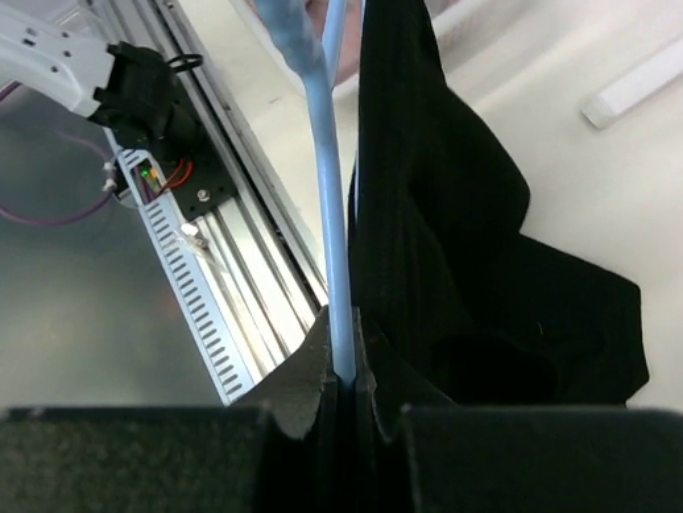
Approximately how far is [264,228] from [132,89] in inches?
7.50

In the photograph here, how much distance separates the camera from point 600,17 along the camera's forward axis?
1.736 ft

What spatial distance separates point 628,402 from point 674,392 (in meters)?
0.039

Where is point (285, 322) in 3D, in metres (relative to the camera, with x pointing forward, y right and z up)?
(0.540, -0.058, -0.068)

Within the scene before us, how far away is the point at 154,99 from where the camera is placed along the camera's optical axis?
0.501 meters

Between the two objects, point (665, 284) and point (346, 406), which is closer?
point (346, 406)

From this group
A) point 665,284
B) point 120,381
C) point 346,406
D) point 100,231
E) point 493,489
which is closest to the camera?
point 493,489

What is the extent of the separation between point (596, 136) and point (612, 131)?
15mm

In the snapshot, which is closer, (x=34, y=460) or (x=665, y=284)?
(x=34, y=460)

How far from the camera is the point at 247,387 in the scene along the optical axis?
1.751ft

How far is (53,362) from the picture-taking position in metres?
0.605

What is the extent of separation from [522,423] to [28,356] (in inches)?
27.81

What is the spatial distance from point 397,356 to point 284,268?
459 mm

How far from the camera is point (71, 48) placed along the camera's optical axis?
1.503 ft

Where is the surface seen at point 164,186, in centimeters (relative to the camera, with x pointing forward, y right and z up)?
(61.4, -21.0, 8.3)

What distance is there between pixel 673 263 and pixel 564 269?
95 mm

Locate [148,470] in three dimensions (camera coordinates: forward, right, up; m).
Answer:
(0.032, -0.012, -0.013)

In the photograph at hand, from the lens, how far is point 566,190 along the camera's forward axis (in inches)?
19.55

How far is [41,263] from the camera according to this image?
64.4 centimetres

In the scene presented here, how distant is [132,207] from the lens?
0.627 metres

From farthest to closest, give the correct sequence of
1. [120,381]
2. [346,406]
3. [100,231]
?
1. [100,231]
2. [120,381]
3. [346,406]

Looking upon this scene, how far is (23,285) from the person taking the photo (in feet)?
2.111

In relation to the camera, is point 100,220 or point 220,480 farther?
point 100,220
